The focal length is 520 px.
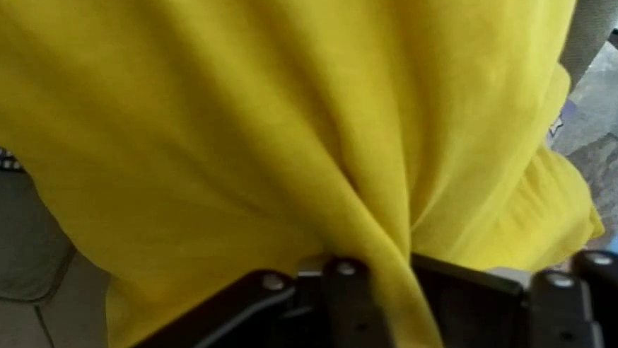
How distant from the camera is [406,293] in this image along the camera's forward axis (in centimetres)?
12.0

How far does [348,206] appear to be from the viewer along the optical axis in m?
0.118

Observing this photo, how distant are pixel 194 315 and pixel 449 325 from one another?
1.97 inches

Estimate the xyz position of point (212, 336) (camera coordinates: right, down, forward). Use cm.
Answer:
(-1.9, 3.1, 9.8)

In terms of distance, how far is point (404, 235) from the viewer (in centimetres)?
12.3

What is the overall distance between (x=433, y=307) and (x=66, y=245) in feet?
2.087

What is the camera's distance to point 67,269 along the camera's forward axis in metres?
0.653

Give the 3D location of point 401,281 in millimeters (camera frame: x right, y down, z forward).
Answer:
(21, 25, 121)

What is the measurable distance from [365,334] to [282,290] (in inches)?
1.01

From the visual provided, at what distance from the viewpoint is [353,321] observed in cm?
9.9

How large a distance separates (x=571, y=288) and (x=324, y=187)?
0.053 meters

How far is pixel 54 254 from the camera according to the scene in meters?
0.638

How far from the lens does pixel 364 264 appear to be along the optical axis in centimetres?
12.8

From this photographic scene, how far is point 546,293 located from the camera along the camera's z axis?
0.106 meters

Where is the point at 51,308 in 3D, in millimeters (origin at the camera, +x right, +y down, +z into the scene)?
(-340, 179, 661)

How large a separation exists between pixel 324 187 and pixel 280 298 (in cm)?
2.6

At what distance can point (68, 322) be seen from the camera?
625mm
